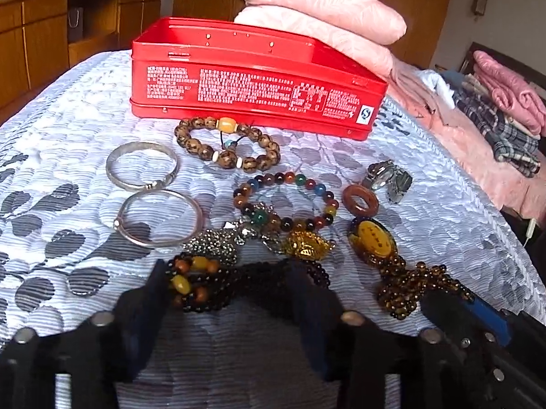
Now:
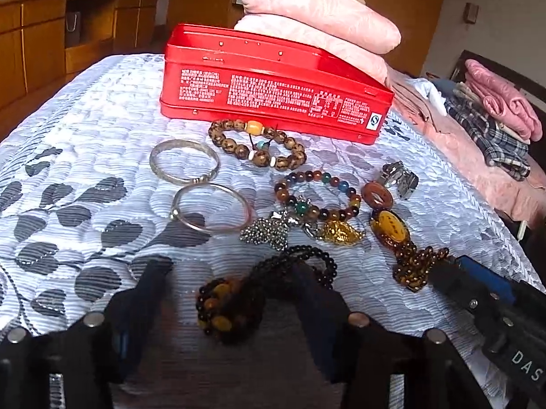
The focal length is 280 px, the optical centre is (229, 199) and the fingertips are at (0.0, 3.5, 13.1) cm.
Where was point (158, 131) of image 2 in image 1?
[124, 132]
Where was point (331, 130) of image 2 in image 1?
[317, 126]
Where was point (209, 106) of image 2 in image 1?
[179, 103]
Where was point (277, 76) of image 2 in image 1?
[251, 68]
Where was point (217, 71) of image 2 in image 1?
[184, 66]
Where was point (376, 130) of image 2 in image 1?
[368, 125]
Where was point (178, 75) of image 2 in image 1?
[144, 73]
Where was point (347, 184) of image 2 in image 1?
[324, 187]
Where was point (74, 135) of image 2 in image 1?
[41, 140]
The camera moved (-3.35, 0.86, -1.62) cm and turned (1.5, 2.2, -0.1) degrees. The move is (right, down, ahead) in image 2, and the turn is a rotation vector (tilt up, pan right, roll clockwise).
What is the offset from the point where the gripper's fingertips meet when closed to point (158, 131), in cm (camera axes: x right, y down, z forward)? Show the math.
Same point in image 1: (124, 132)
Lens distortion: too large to triangulate
Estimated depth: about 22.6 cm
Right of the camera: about -6.0 cm
Down from the camera: about -5.8 cm
Offset = (right, down, depth) - fingertips = (-6.0, -5.8, 22.6) - (0.0, 3.5, 13.1) = (-6.0, -9.3, 9.5) cm
Would closing now pinch that exact spot? no
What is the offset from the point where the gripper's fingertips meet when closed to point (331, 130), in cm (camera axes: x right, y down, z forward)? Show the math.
Same point in image 1: (317, 126)
Lens distortion: too large to triangulate
Estimated depth: about 27.5 cm
Right of the camera: about 10.8 cm
Down from the camera: about -7.3 cm
Offset = (right, down, depth) - fingertips = (10.8, -7.3, 27.5) - (0.0, 3.5, 13.1) = (10.8, -10.8, 14.4) cm
Would closing now pinch that exact spot? no
